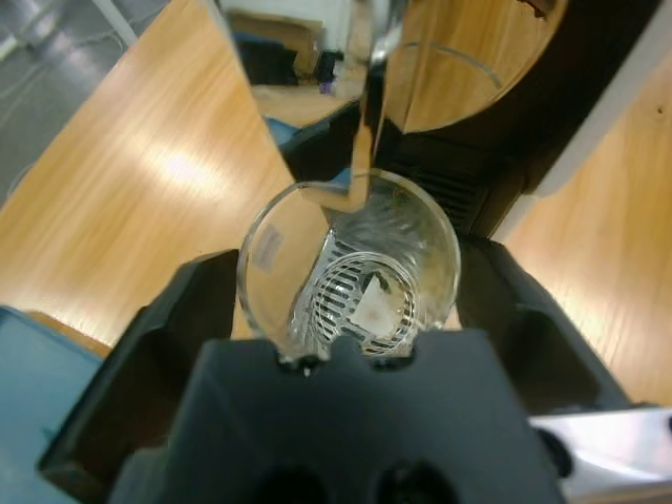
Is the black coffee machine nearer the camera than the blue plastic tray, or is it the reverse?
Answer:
the black coffee machine
